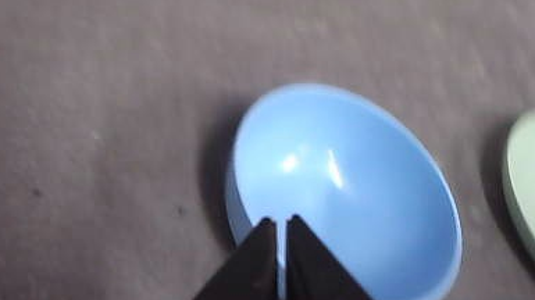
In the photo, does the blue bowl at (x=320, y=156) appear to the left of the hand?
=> no
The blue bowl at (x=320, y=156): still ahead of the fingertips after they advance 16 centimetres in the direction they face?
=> yes
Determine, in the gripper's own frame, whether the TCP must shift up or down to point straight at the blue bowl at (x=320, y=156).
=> down
